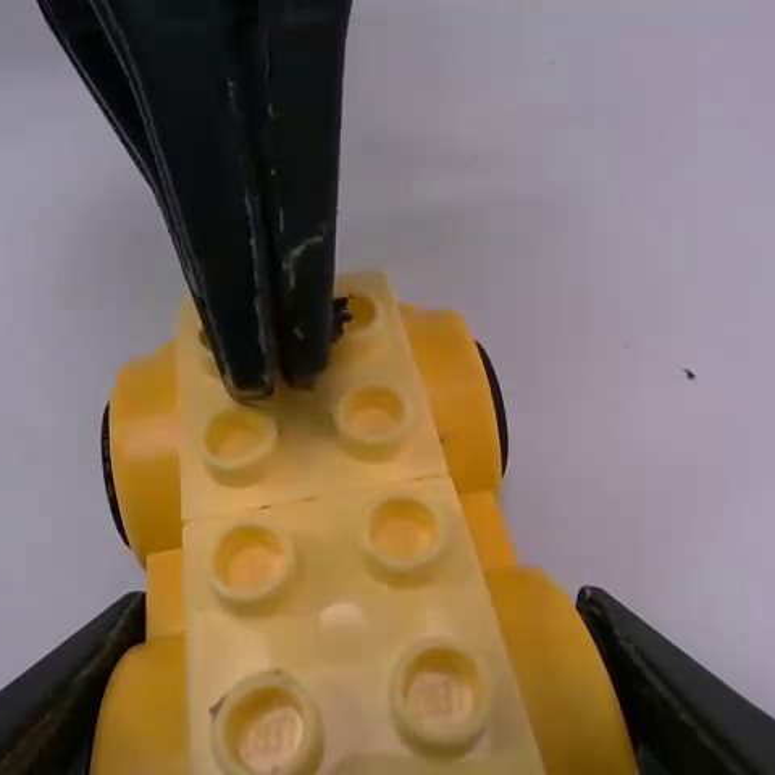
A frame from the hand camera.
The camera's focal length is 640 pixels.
Quick sanity check: is the block at <346, 649> closer than 3 inches to the end effector tips?
1: No
2: Yes
2

